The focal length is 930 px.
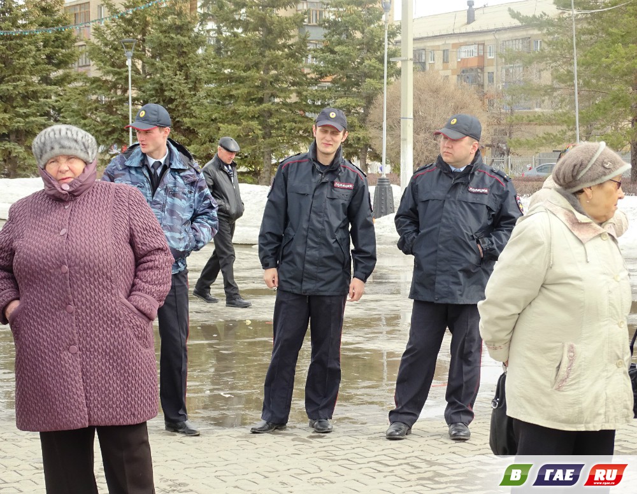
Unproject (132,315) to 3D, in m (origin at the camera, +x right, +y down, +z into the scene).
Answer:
(-0.78, 0.29, 3.88)

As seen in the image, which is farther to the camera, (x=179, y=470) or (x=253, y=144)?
(x=253, y=144)

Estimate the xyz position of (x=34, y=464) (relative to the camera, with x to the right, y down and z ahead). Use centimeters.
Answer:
(-161, 124, 527)

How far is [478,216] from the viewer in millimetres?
6133

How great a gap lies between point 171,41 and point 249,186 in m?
18.5

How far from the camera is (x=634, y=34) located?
35.6 metres

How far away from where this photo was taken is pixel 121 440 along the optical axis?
153 inches

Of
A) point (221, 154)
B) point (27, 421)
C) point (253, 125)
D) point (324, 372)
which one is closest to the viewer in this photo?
point (27, 421)

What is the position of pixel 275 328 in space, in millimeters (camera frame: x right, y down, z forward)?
(-296, 559, 6395)

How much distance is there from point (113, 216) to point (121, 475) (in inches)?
42.9

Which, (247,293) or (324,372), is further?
(247,293)

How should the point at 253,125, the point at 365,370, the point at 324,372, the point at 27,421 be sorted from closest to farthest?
the point at 27,421 < the point at 324,372 < the point at 365,370 < the point at 253,125

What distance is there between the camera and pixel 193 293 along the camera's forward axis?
12.9 metres

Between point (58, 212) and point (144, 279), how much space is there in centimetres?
46

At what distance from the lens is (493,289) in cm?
366

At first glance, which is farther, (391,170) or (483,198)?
(391,170)

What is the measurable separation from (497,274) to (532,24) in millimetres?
39144

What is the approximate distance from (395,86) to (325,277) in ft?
148

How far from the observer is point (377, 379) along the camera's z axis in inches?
310

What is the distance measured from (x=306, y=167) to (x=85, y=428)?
2858 millimetres

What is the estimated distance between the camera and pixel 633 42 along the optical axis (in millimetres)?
36812

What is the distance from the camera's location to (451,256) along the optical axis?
6.07m

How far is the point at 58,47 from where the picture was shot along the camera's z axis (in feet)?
155
